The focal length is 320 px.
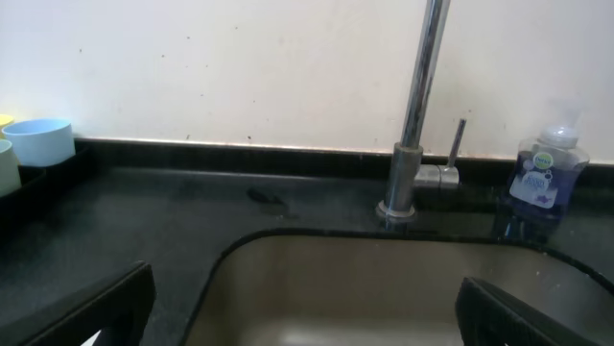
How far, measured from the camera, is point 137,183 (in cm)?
48.1

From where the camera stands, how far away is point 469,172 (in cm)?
51.3

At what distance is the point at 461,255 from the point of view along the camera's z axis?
0.404 metres

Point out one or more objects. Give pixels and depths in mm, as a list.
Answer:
- faucet (420,96): 370 mm
- wall (240,66): 464 mm
- soap bottle (542,178): 441 mm

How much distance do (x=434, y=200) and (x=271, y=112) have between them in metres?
0.282

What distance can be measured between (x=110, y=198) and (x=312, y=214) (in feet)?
0.934

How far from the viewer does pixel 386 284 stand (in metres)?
0.425

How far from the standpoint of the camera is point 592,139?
507 millimetres

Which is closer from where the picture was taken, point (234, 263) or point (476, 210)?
point (234, 263)

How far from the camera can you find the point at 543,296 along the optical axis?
39.4 cm

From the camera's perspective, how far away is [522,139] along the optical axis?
1.666 feet

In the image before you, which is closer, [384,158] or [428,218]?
[428,218]

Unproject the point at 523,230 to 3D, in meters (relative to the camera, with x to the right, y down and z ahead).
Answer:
(0.292, 0.072, 0.418)

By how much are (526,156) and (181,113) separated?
20.66 inches

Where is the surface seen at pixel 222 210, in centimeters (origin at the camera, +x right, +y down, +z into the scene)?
(-11.3, 4.6, 42.7)

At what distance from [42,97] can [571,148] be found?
0.796 meters

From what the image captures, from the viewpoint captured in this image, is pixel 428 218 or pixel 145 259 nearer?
pixel 145 259

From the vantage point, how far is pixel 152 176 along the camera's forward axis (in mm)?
501
